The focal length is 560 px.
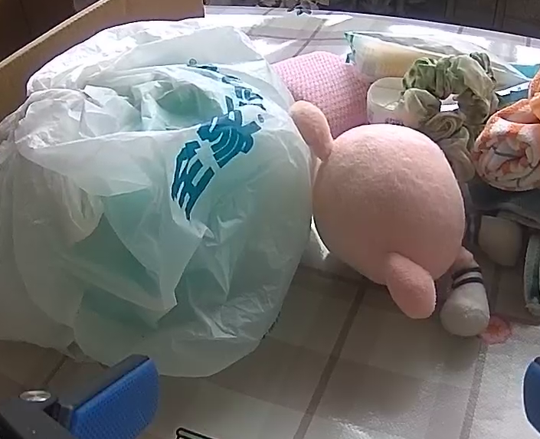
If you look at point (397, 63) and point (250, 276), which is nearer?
point (250, 276)

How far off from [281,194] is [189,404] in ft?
0.377

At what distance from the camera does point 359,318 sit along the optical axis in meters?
0.314

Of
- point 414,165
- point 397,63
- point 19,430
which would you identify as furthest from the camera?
point 397,63

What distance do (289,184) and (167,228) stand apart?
0.252 ft

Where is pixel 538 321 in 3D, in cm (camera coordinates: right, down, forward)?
(15.2, 5.9, 29.7)

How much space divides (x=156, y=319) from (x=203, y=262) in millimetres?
36

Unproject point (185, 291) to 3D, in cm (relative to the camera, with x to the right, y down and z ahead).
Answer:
(-3.8, 3.2, 25.5)

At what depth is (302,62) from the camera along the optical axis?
45.6 centimetres

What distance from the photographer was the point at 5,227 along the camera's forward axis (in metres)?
0.266

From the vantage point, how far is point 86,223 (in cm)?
23.6

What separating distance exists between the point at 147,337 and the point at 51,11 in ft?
1.743

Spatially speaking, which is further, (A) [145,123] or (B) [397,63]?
(B) [397,63]

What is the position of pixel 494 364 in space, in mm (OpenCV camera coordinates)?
(117, 77, 279)

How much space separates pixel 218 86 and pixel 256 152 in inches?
1.72

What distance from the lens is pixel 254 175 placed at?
270mm

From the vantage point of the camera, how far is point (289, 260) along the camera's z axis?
0.290 m

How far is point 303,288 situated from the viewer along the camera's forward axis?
0.334 meters

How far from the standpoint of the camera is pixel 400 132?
0.311 metres

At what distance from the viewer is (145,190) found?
231mm

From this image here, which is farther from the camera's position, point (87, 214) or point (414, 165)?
point (414, 165)

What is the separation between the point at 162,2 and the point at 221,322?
35.3 cm

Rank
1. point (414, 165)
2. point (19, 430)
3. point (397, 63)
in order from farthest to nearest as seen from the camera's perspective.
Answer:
1. point (397, 63)
2. point (414, 165)
3. point (19, 430)
